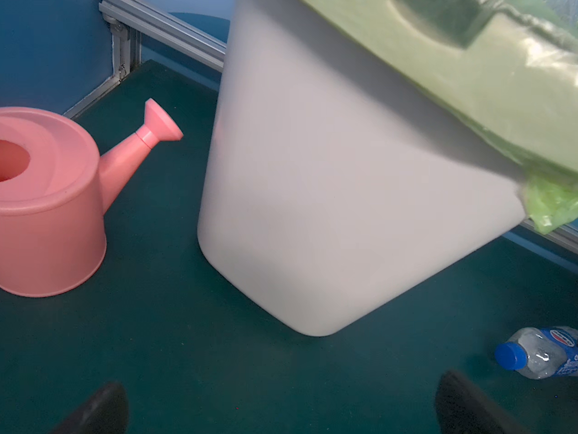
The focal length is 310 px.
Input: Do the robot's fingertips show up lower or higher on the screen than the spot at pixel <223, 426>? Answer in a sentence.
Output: The robot's fingertips are higher in the picture.
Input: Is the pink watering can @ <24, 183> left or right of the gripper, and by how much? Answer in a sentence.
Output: The arm's lateral step to align the jaws with the pink watering can @ <24, 183> is 16.0 centimeters left.
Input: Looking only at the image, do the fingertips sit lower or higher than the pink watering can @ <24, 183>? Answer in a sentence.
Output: In the image, the fingertips appear lower than the pink watering can @ <24, 183>.
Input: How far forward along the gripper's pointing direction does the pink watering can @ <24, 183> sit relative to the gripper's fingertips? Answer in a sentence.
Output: Moving straight along its axis, the tool tip reaches the level of the pink watering can @ <24, 183> after 12.7 centimeters.
